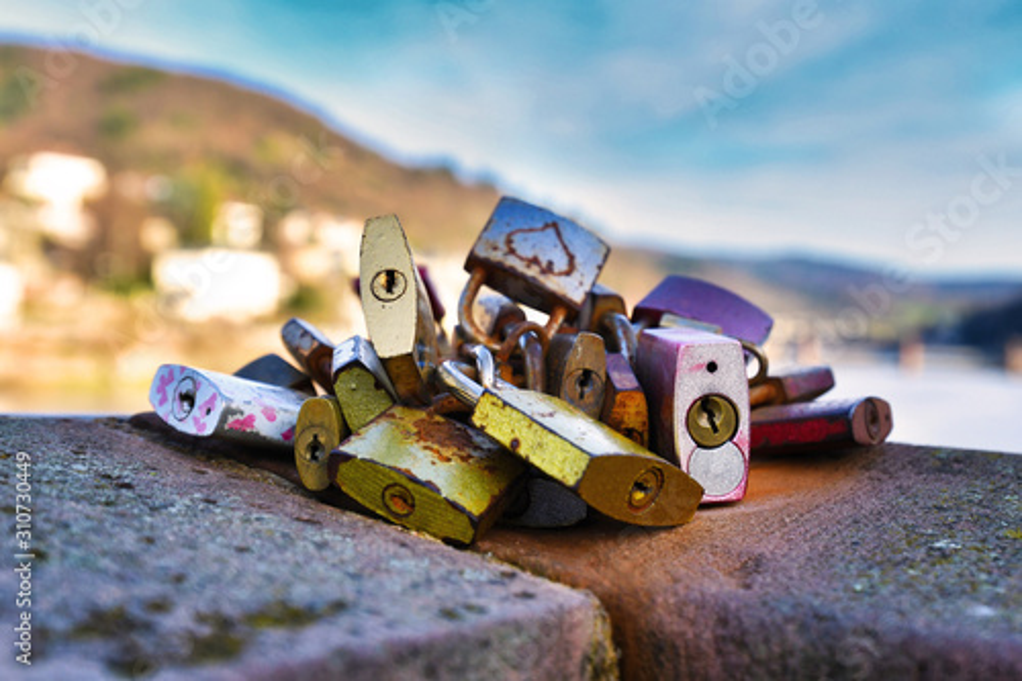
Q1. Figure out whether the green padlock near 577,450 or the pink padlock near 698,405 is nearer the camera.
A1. Should be the green padlock.

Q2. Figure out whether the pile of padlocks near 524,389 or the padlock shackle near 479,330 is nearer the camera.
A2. Should be the pile of padlocks.

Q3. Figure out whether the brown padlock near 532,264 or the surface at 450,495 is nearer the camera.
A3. Should be the surface at 450,495.

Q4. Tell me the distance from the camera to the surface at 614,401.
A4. I'd say 310mm.

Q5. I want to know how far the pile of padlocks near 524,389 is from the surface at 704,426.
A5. My estimate is 49mm.

